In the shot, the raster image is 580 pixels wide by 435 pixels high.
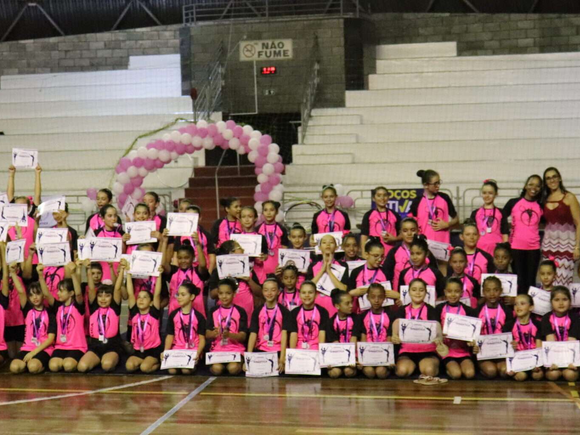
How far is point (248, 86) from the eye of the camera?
773 inches

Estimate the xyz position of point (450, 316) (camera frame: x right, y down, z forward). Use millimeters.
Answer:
(1343, 826, 8080)

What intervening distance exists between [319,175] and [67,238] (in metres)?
9.27

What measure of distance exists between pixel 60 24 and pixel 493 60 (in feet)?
33.2

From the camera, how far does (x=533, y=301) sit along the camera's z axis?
8312 mm

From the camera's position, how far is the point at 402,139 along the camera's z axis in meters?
18.4

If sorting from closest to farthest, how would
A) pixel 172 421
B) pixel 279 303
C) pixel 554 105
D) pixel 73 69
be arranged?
pixel 172 421 < pixel 279 303 < pixel 554 105 < pixel 73 69

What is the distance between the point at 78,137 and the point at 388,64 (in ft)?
21.4

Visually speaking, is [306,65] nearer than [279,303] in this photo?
No

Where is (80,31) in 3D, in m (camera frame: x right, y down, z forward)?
(-4.93, -4.38, 22.62)

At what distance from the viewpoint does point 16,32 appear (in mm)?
22624

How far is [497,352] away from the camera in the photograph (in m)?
8.06

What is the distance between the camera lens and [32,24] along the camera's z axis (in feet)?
74.2

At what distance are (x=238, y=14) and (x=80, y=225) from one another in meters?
6.02

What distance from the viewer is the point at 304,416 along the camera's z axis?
23.0 feet

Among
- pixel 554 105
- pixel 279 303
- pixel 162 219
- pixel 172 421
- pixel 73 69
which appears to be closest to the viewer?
pixel 172 421

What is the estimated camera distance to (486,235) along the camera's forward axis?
369 inches

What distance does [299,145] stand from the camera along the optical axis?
1843cm

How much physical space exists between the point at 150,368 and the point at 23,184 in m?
11.4

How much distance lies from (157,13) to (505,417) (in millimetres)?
17308

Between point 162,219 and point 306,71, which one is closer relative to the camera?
point 162,219

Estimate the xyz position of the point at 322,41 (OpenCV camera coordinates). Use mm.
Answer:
(661, -3564, 19499)

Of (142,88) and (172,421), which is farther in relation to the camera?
(142,88)
